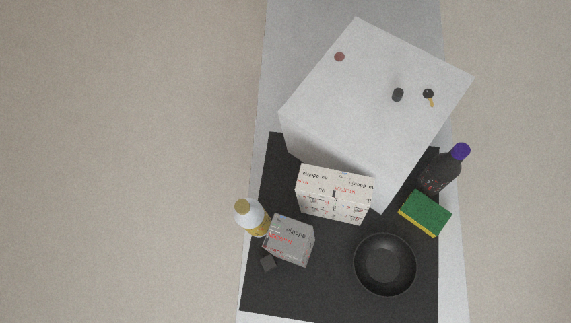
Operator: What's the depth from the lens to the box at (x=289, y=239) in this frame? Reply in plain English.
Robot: Estimated at 68.7 cm.
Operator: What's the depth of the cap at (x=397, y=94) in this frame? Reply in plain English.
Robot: Estimated at 71.4 cm.
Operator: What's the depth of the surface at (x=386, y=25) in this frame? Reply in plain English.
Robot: Estimated at 106.7 cm.
